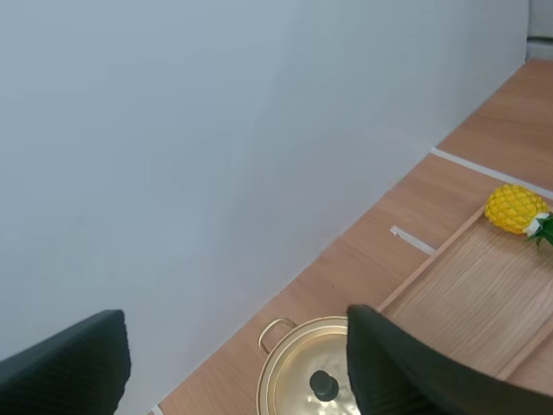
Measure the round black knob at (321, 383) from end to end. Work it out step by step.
True span ≈ 3.4 cm
Opposite edges: (312, 374), (335, 397)
Span in the image = √((335 − 312)² + (397 − 374)²) = 33 px
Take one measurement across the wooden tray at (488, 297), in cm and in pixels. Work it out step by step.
True span ≈ 16.2 cm
Opposite edges: (445, 243), (543, 340)
Span in the image = √((543 − 445)² + (340 − 243)²) = 138 px
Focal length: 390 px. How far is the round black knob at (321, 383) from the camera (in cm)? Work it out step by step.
Distance from the camera = focal length × true span ÷ span in the image = 390 × 3.4 ÷ 33 = 40.2 cm
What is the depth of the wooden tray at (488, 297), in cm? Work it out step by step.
Distance from the camera = focal length × true span ÷ span in the image = 390 × 16.2 ÷ 138 = 45.8 cm
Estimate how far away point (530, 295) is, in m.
0.45
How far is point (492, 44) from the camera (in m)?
0.62
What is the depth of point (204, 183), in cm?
44.1
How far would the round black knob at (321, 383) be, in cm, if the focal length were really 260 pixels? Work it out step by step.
Distance from the camera = focal length × true span ÷ span in the image = 260 × 3.4 ÷ 33 = 26.8 cm
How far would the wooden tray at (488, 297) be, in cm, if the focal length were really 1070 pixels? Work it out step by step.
Distance from the camera = focal length × true span ÷ span in the image = 1070 × 16.2 ÷ 138 = 125.6 cm
